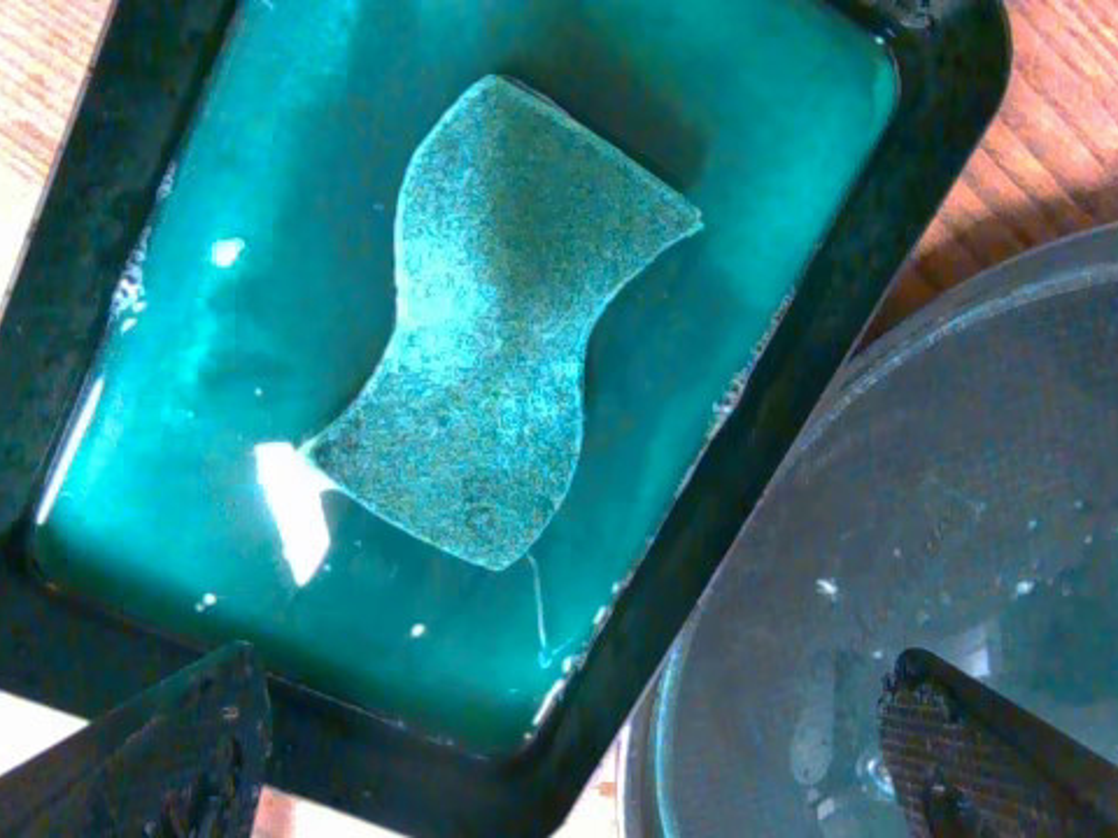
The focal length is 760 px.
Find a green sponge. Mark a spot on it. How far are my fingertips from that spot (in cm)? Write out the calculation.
Where the fingertips would meet: at (570, 686), depth ≈ 9.5 cm
Green sponge: at (490, 327), depth ≈ 21.9 cm
Ahead = object depth - fingertip depth = 21.9 - 9.5 = 12.4 cm
Right of the fingertips ≈ -2.4 cm
Down from the fingertips ≈ -6.0 cm
Distance = √(ahead² + right² + down²) = √(12.4² + (-2.4)² + (-6.0)²) = 14.0 cm
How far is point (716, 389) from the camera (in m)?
0.232
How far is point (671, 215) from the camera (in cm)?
21.8
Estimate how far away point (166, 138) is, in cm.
19.4
